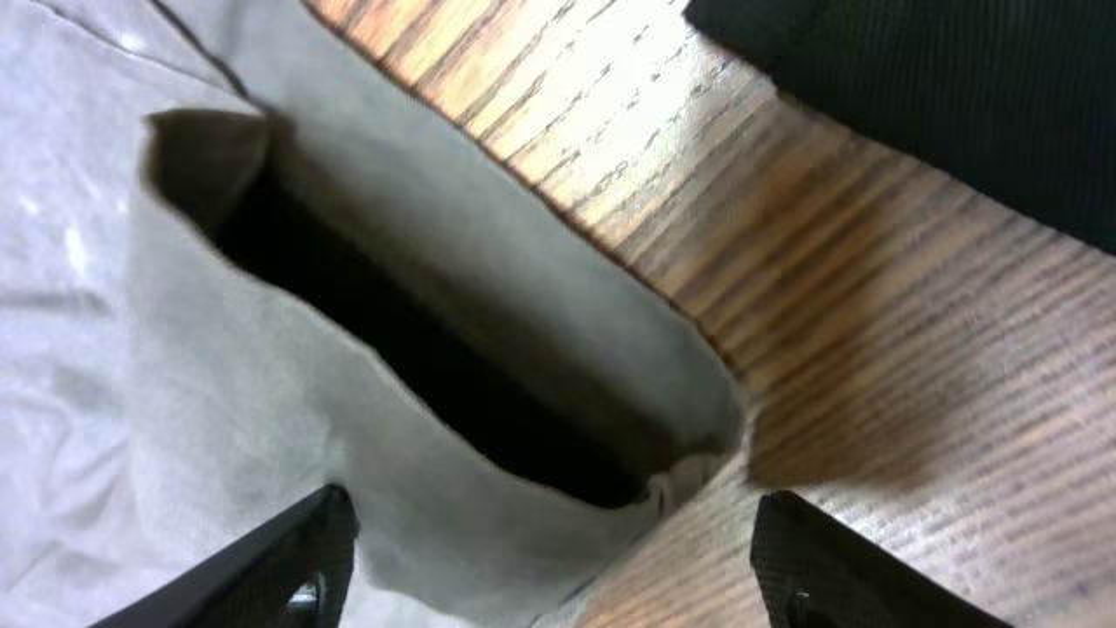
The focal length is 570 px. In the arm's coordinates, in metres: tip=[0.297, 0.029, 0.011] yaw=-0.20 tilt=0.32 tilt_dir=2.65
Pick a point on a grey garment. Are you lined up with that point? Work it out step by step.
Grey garment: pixel (196, 400)
Spot straight below the gripper: (551, 518)
Gap right in the picture ≈ -0.072 m
Gap up in the picture ≈ 0.012 m
Picture right, in the arm's axes = (cos(yaw), sin(yaw)) = (cos(-0.20), sin(-0.20)) = (0.980, -0.199)
Picture up, in the arm's axes = (-sin(yaw), cos(yaw)) = (0.199, 0.980)
Move = gap right * picture right + gap up * picture up = -0.072 * (0.980, -0.199) + 0.012 * (0.199, 0.980) = (-0.068, 0.026) m
Target = tip + move = (0.297, 0.029) + (-0.068, 0.026) = (0.229, 0.055) m
Length of the move = sqrt((-0.068)^2 + 0.026^2) = 0.073 m
Lined up (within 0.02 m)? 0.073 >= 0.02, so no
